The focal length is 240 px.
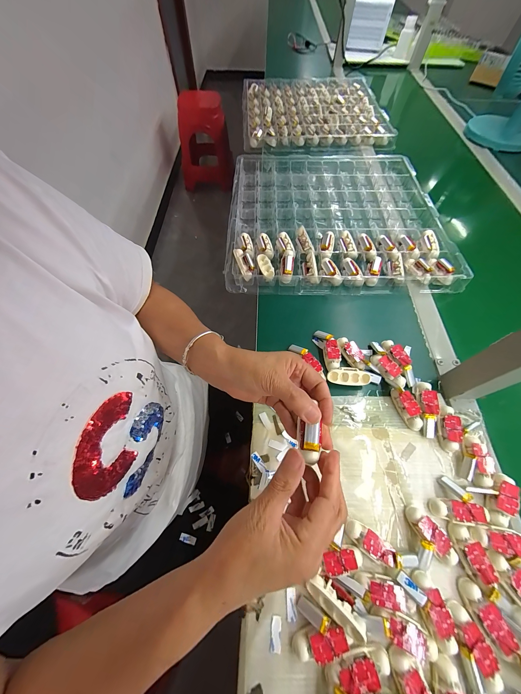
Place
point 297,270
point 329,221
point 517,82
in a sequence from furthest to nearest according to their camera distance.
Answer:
point 517,82
point 329,221
point 297,270

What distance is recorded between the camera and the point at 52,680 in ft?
0.594

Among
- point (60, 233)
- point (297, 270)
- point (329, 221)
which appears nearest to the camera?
point (60, 233)

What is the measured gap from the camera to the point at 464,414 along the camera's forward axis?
1.207 feet

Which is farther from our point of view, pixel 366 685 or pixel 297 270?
pixel 297 270

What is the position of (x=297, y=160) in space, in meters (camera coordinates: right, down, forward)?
(0.103, -0.516, 0.675)

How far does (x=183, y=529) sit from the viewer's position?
41.3cm

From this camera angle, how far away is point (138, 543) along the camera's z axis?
33.7 centimetres

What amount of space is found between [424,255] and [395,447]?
397 mm

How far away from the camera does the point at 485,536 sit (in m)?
0.287

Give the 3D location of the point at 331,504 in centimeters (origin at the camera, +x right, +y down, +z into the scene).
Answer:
(5.9, 13.1, 20.4)

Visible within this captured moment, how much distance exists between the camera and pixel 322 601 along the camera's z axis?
26.3cm

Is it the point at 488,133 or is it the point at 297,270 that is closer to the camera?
the point at 297,270

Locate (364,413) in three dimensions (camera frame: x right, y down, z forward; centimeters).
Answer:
(15.8, 10.1, 37.2)

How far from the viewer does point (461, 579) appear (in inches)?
11.03

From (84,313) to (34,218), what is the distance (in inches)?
3.11

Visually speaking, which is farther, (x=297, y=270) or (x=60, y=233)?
(x=297, y=270)

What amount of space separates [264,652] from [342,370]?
13.02 inches

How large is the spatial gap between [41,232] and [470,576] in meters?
0.553

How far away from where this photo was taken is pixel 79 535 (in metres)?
0.204

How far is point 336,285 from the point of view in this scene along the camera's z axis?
1.612 ft

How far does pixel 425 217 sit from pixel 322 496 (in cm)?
66.2

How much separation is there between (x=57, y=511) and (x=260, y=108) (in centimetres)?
117.9
